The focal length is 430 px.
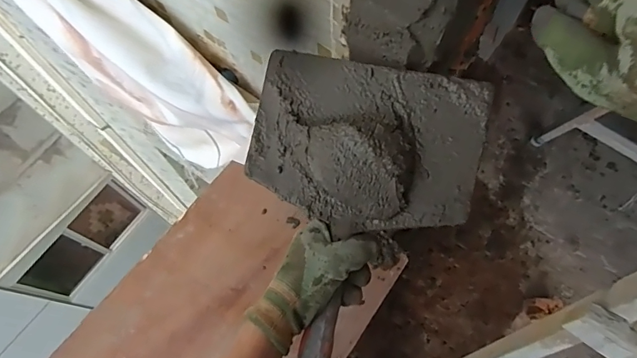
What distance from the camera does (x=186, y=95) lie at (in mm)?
767

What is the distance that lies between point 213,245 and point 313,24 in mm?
543

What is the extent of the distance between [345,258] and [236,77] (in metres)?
0.521

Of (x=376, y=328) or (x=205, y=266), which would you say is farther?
(x=376, y=328)

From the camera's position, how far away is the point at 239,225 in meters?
0.935

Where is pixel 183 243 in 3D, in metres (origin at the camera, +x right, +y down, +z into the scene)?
(-0.274, 0.134, 0.900)

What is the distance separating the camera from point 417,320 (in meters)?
1.373

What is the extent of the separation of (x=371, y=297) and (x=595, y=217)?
3.475 ft

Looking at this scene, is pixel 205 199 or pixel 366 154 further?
pixel 205 199

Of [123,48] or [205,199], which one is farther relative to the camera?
[205,199]

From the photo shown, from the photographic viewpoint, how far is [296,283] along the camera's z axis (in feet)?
1.357

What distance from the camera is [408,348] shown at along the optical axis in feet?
4.434

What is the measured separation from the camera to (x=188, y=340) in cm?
85.2

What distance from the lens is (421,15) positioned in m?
0.417

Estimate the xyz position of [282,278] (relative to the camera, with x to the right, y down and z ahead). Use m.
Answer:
(-0.035, 0.098, 0.425)

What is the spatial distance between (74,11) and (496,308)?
1353 millimetres

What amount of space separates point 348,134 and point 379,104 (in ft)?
0.201

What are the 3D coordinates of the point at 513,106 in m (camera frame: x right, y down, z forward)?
(0.770, -0.284, 1.650)

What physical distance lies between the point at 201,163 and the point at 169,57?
36.6cm

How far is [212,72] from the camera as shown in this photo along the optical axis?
756 mm

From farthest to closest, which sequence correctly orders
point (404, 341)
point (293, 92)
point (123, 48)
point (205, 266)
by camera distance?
point (404, 341)
point (205, 266)
point (123, 48)
point (293, 92)

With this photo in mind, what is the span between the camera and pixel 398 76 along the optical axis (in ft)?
1.522

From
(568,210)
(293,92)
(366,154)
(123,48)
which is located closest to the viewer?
(366,154)
